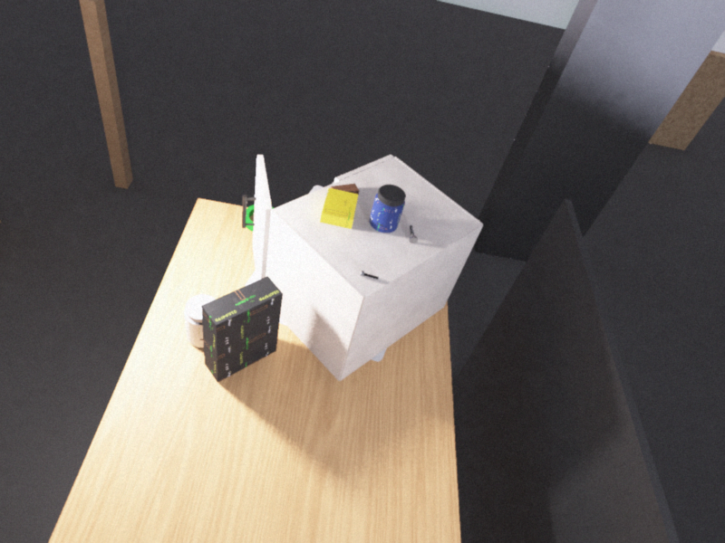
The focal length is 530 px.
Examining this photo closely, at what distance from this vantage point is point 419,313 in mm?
1404

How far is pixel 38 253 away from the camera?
7.544 feet

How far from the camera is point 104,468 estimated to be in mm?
1076

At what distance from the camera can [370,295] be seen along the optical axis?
3.556 feet

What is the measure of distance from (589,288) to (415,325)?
453mm

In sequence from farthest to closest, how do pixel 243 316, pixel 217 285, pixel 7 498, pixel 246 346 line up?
1. pixel 7 498
2. pixel 217 285
3. pixel 246 346
4. pixel 243 316

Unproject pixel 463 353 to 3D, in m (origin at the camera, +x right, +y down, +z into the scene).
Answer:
(0.448, 0.363, 2.365)

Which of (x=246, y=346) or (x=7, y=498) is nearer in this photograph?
(x=246, y=346)

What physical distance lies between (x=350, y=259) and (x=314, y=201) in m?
0.192

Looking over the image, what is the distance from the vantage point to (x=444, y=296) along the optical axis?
1.466m

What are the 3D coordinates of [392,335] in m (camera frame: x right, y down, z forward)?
(0.078, 0.164, 1.367)

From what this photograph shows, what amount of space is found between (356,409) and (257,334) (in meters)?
0.295

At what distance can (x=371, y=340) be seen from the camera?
1274 millimetres

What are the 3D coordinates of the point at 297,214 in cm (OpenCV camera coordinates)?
(-14.6, -12.7, 120.0)

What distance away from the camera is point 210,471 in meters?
1.109

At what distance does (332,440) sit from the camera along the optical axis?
3.952 feet

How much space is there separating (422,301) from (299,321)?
0.315 meters

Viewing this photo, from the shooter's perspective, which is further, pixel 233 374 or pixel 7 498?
pixel 7 498

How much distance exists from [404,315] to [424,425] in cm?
26.8

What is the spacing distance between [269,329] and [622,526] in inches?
33.03

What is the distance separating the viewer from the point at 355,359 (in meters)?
1.285

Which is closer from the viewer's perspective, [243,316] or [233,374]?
[243,316]

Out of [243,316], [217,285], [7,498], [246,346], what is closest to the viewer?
[243,316]
